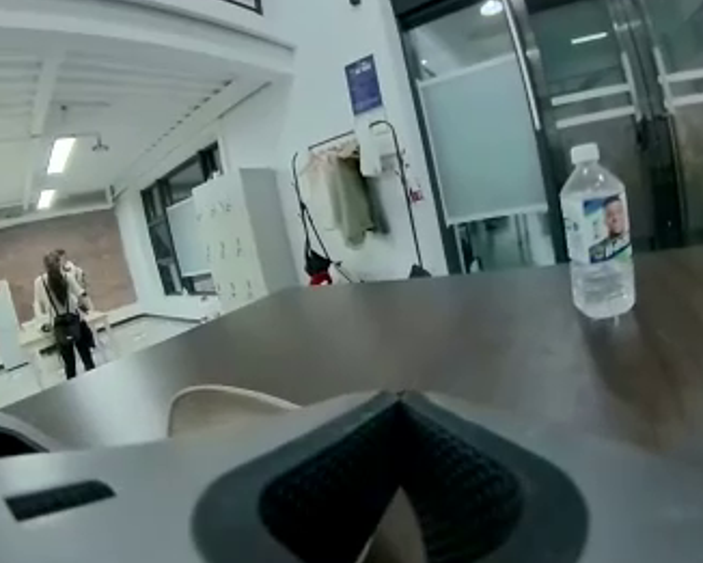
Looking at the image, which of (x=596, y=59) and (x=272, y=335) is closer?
(x=272, y=335)

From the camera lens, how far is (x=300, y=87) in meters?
2.760

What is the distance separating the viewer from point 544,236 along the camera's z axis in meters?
2.274

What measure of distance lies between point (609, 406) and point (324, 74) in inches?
122.30

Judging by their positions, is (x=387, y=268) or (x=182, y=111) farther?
(x=182, y=111)

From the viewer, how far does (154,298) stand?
6337 mm

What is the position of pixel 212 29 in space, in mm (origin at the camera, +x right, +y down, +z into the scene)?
(-1216, -2005, 2134)

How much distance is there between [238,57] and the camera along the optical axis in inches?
92.13

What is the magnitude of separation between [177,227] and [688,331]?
634.9 centimetres

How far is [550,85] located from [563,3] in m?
0.655

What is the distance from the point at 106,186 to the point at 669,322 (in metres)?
8.284

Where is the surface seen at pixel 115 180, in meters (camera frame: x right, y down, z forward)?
(-4.915, -1.916, 5.862)

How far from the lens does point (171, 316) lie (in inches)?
233.96

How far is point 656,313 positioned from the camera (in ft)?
0.887

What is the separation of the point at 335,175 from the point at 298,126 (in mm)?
1033

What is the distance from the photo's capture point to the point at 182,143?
4.280m

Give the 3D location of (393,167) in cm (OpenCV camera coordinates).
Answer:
(31.6, -88.5, 239.5)

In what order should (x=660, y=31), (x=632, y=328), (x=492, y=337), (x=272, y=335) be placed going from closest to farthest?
(x=632, y=328) → (x=492, y=337) → (x=272, y=335) → (x=660, y=31)

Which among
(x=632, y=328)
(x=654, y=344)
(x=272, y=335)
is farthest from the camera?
(x=272, y=335)

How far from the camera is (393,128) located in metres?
2.186

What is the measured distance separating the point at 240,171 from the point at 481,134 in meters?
2.230

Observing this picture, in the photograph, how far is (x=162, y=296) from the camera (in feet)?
19.992
